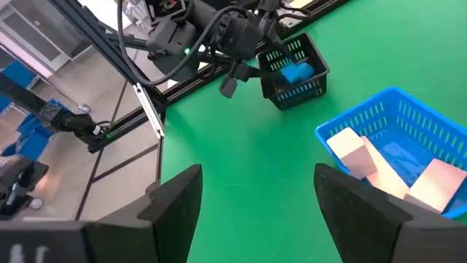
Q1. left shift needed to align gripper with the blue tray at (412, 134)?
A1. No

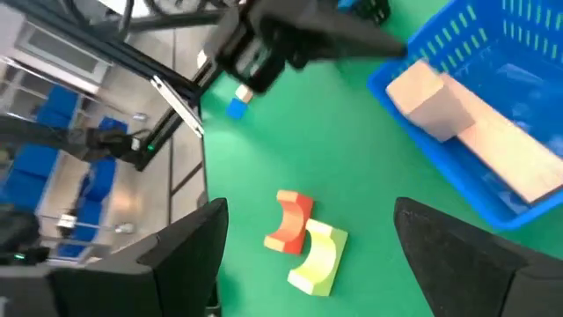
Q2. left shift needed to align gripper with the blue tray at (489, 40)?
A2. No

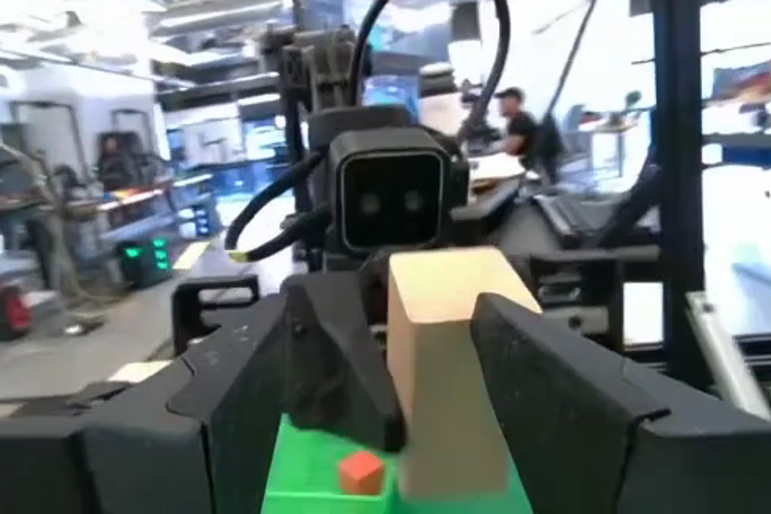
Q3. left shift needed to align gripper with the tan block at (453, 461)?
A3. No

